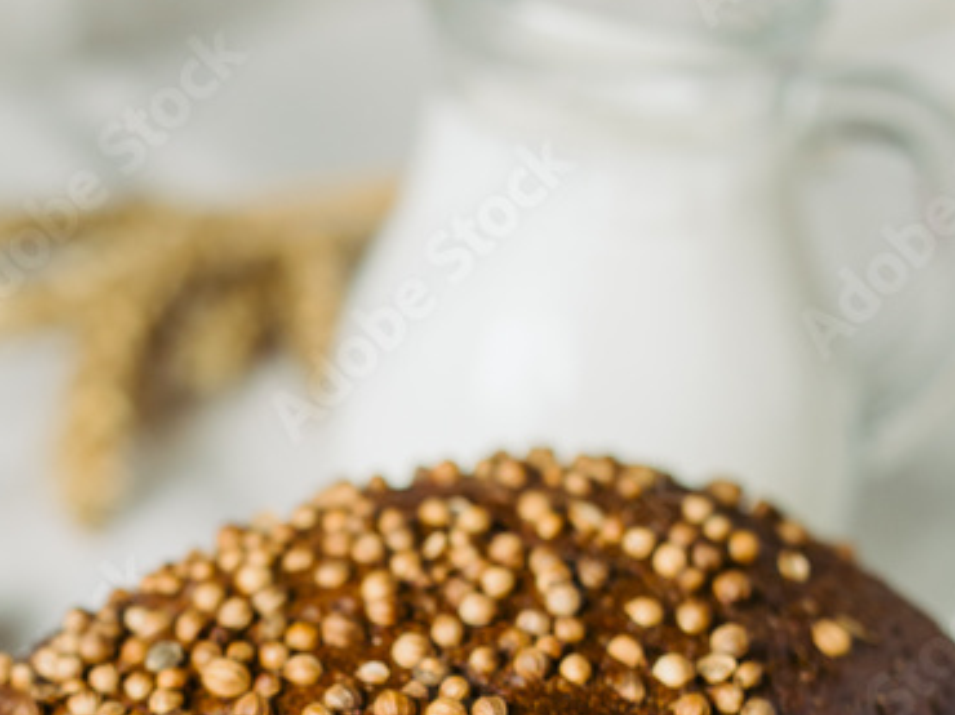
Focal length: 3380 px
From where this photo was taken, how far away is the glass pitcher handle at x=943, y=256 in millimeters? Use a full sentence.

The camera is separated from the glass pitcher handle at x=943, y=256 by 628 mm.

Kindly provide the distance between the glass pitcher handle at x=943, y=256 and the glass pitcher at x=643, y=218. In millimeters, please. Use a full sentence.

The distance from the glass pitcher handle at x=943, y=256 to the glass pitcher at x=643, y=218 is 70 mm.

